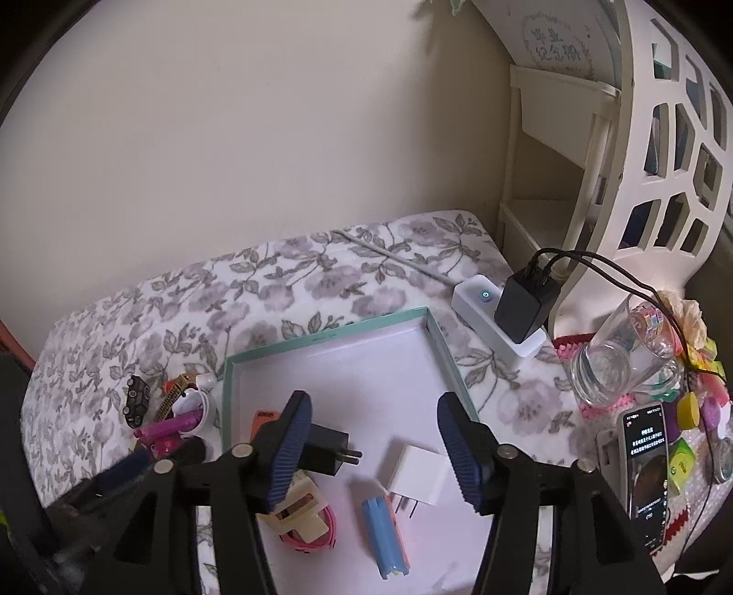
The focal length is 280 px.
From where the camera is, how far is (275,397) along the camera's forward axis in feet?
0.91

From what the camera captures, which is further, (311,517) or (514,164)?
(514,164)

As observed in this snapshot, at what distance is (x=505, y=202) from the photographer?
0.45m

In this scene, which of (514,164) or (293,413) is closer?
(293,413)

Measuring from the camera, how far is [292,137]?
0.35 m

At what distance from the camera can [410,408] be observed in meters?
0.26

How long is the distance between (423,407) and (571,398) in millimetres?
162

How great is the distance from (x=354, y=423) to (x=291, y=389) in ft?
0.25

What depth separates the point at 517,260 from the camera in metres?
0.45

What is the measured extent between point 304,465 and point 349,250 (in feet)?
1.01

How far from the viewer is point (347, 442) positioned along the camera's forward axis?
0.22m

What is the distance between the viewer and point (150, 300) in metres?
0.42

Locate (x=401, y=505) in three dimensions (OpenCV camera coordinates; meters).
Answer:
(0.024, 0.153, 0.200)

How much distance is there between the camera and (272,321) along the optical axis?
1.126ft

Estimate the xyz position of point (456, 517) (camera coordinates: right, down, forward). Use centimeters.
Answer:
(7.0, 16.2, 18.6)

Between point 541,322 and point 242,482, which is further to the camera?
point 541,322

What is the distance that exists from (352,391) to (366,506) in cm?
12.1

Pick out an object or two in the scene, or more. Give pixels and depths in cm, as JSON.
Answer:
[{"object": "black charger", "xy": [326, 447], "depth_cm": 20.4}, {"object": "flowery cloth", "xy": [321, 279], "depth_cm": 37.7}, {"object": "cream toy truck", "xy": [300, 511], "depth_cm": 17.3}, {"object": "blue stick", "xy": [384, 536], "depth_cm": 15.5}, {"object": "tray", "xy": [328, 338], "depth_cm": 29.3}, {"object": "white plug", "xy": [416, 475], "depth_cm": 19.2}]
